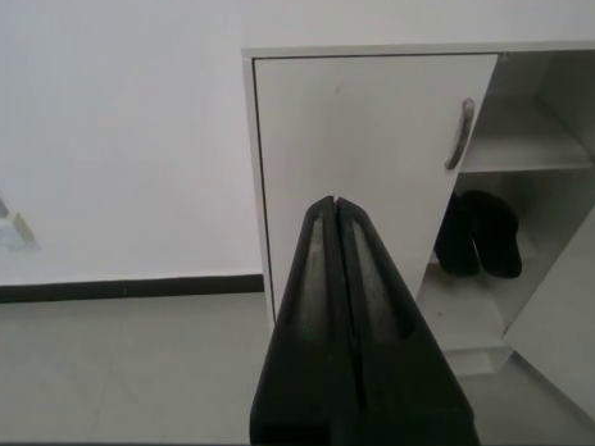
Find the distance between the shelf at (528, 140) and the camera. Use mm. Approx. 651 mm
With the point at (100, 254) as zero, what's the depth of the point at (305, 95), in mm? Approx. -564 mm
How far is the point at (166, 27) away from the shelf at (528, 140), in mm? Approx. 587 mm
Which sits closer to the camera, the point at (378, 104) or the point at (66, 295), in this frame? The point at (378, 104)
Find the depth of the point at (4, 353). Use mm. Approx. 1002 mm
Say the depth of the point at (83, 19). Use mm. Approx. 637 mm
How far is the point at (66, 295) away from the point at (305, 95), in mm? Approx. 941 mm
